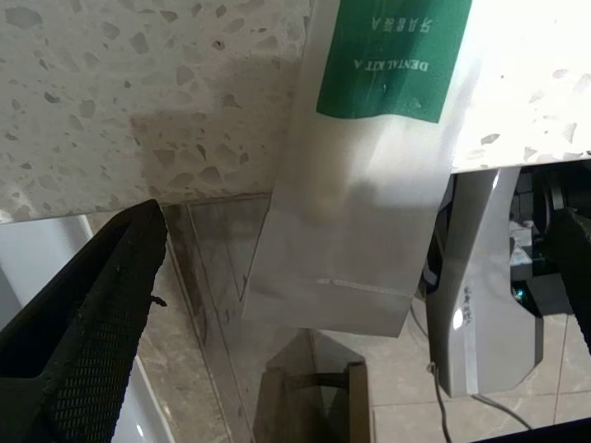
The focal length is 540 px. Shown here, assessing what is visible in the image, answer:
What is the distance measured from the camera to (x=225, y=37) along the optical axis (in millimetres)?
112

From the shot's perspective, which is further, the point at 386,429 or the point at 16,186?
the point at 386,429

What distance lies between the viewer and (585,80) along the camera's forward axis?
0.110m

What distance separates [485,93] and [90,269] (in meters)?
0.089

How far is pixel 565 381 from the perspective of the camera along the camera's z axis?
119.2 cm

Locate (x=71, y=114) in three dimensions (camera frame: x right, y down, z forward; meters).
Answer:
(-0.050, -0.024, 0.122)

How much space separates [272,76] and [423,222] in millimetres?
47

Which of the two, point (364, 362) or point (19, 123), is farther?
point (364, 362)

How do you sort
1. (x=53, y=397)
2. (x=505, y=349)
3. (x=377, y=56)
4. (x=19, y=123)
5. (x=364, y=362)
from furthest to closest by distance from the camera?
(x=364, y=362) > (x=505, y=349) > (x=19, y=123) > (x=377, y=56) > (x=53, y=397)

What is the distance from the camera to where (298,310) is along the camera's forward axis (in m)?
0.135

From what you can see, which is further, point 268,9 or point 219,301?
point 219,301

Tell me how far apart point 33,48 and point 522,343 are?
915 mm

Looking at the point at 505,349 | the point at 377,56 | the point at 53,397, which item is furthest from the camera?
the point at 505,349

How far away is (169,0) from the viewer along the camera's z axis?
0.360ft

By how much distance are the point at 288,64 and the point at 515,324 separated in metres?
0.855

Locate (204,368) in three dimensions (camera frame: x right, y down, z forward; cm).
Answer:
(-8.6, 14.0, 50.5)

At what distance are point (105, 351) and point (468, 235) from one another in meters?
0.752

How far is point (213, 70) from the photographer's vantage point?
11.5 centimetres

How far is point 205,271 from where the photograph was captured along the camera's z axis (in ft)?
1.789

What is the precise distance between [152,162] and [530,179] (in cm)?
76.7

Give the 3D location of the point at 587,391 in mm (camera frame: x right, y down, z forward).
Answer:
(682, 397, 1199)

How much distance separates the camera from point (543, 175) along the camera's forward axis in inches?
30.50

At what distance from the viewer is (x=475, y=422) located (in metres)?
1.289
